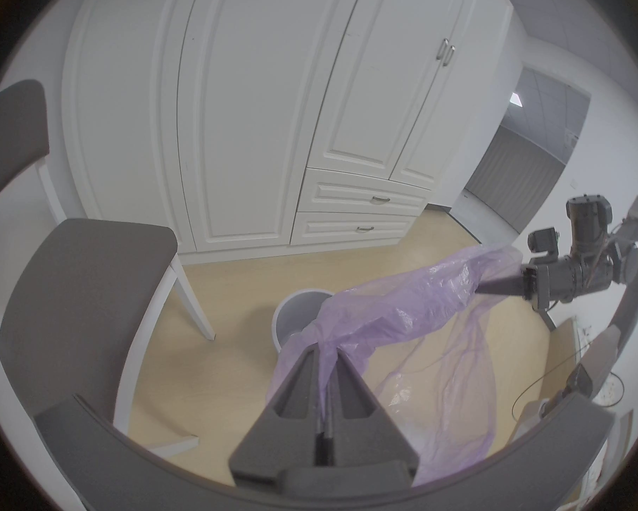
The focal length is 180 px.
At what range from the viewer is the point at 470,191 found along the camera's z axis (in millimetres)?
4916

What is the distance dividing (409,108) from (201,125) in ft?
2.312

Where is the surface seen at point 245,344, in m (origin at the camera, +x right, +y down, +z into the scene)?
(-0.248, 0.300, 0.553)

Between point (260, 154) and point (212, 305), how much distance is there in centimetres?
55.4

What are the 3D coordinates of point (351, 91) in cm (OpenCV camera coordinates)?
(9.5, -50.2, 43.7)

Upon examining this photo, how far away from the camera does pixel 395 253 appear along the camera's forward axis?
45.41 inches

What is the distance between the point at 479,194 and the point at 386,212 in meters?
6.490

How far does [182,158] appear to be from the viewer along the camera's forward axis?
0.412m

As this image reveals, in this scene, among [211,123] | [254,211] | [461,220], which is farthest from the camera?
[461,220]

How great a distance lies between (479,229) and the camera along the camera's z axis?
231.4 centimetres

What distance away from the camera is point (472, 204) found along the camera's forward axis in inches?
146.93

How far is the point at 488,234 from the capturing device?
2311mm

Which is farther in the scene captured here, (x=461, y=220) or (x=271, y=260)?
(x=461, y=220)

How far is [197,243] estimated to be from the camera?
636 millimetres

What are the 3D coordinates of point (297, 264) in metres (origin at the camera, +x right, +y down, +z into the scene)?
(-0.102, 0.044, 0.877)

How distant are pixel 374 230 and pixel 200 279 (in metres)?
0.897

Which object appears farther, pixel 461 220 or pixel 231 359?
pixel 461 220

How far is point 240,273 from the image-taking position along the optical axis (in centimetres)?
75.8

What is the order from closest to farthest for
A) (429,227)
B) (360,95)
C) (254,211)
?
(360,95) → (254,211) → (429,227)

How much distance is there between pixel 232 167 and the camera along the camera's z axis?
0.495 metres

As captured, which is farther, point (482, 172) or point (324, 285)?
point (482, 172)

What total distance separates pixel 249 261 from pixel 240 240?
13.5 cm

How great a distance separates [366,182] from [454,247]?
137.9 centimetres
